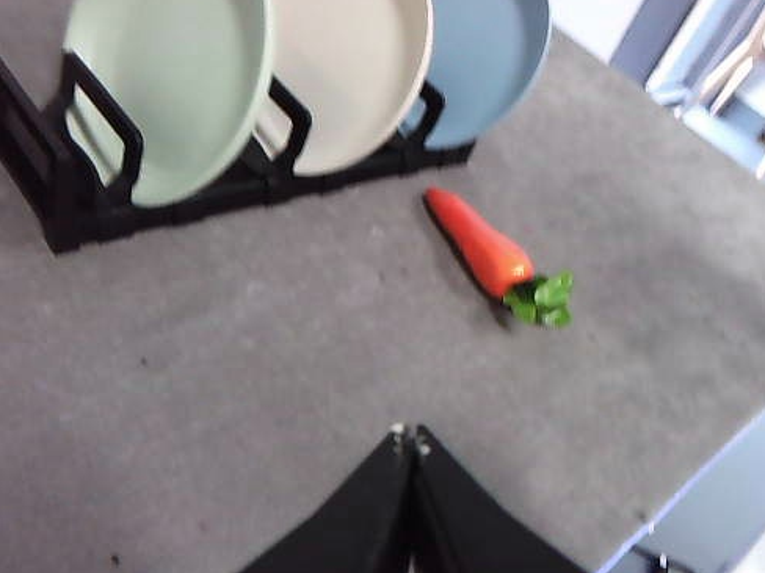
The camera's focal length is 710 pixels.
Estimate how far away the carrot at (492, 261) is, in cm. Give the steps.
Real size ≈ 4.4 cm
Edges: (479, 282), (509, 238)
Size in pixels = √((509 − 479)² + (282 − 238)²) = 53 px
Depth = focal length × real size / size in pixels = 710 × 4.4 / 53 = 58.9 cm
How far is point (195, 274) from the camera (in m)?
0.49
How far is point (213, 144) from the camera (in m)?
0.46
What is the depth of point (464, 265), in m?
0.60
